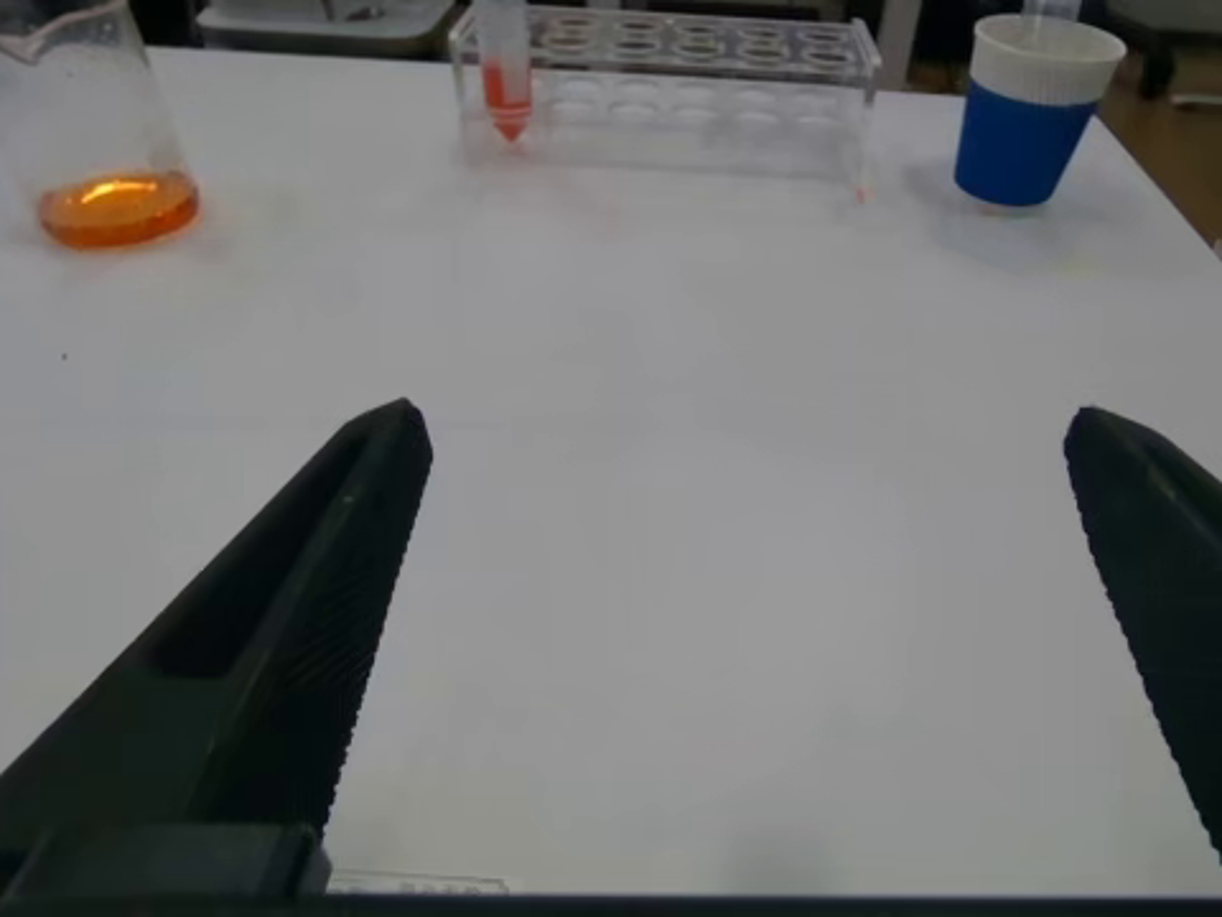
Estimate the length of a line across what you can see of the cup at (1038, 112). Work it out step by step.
Real size: about 6.6 cm
Opposite edges: (965, 102), (1088, 120)
Size in the image = sqrt((1088 - 965)^2 + (120 - 102)^2) = 124 px
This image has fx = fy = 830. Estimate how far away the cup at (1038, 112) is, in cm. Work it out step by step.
Depth = focal length * real size / size in the image = 830 * 6.6 / 124 = 44.2 cm
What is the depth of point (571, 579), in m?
0.282
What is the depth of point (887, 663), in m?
0.265
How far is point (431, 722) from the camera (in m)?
0.242
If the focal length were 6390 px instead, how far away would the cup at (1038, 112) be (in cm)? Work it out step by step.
Depth = focal length * real size / size in the image = 6390 * 6.6 / 124 = 340.1 cm
